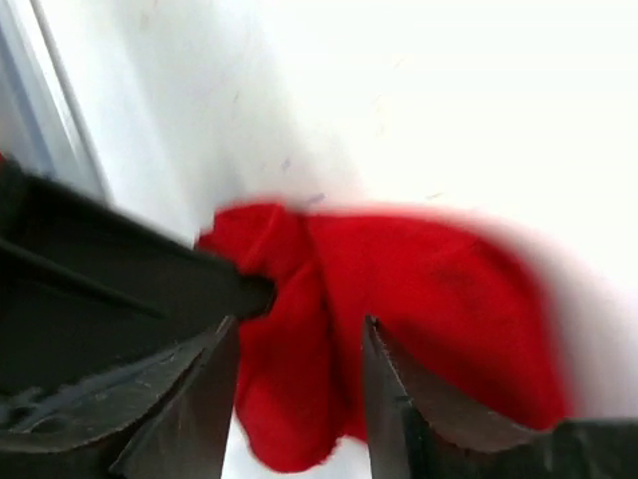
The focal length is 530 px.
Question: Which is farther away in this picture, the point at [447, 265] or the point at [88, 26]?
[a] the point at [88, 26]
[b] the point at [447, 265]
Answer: a

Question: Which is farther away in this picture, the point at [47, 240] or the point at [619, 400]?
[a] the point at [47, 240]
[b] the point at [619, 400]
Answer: a

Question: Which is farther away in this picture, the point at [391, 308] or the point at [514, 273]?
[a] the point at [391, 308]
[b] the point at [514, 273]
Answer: a

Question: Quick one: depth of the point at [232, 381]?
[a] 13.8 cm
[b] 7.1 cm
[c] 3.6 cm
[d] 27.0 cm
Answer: a

